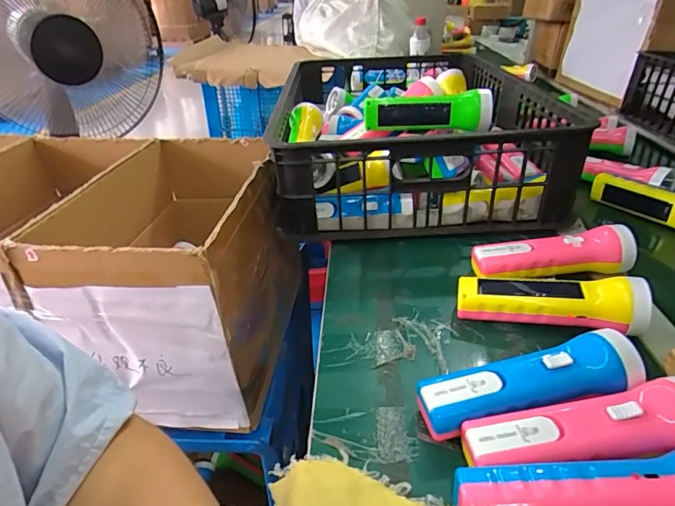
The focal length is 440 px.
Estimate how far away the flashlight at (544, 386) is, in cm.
33.4
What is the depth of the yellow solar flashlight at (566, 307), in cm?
41.9
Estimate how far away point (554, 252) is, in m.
0.457
